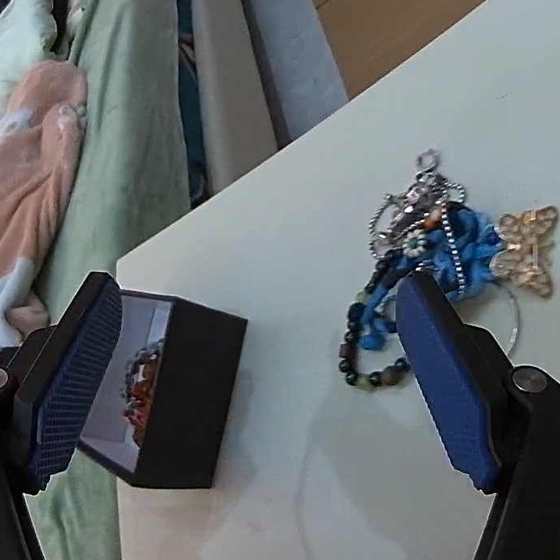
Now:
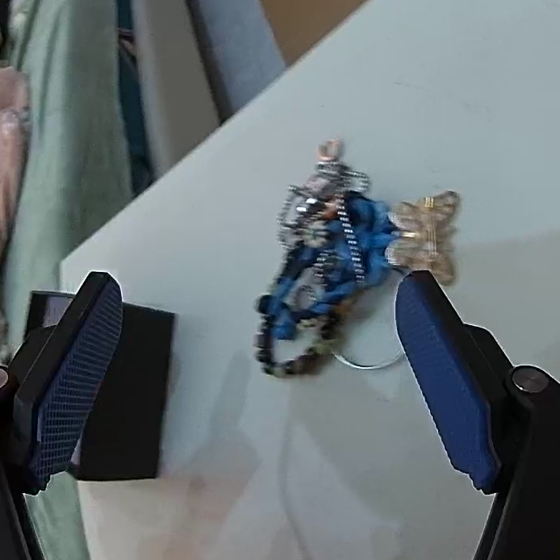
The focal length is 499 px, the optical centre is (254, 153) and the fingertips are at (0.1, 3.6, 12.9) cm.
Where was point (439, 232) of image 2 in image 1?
[539, 246]
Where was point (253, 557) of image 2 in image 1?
out of view
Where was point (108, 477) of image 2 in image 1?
[162, 485]
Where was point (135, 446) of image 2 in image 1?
[193, 455]
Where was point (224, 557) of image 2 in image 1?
out of view
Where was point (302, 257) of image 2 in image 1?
[396, 266]
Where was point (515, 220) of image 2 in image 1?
out of view
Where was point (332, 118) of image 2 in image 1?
[427, 129]
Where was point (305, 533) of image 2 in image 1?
[370, 550]
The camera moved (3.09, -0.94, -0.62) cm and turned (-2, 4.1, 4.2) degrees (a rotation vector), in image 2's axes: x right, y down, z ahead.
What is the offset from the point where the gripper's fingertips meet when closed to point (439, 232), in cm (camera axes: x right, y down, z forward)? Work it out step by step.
Same point in image 1: (539, 246)
Lens distortion: too large to triangulate
Estimated depth ≈ 20.3 cm
Right of the camera ≈ 8.0 cm
Down from the camera ≈ 3.4 cm
From the fingertips = (right, down, depth) - fingertips = (8.0, 3.4, 20.3) - (0.1, 3.6, 12.9) = (7.9, -0.2, 7.4) cm
Would closing now pinch that exact spot? no
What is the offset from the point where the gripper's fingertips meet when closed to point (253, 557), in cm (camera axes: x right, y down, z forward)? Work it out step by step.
Same point in image 1: out of view, so can't triangulate
Estimated depth ≈ 19.8 cm
Right of the camera ≈ 0.0 cm
Down from the camera ≈ 21.3 cm
From the fingertips = (right, down, depth) - fingertips = (0.0, 21.3, 19.8) - (0.1, 3.6, 12.9) = (-0.1, 17.7, 6.9) cm
Would closing now pinch that exact spot? no
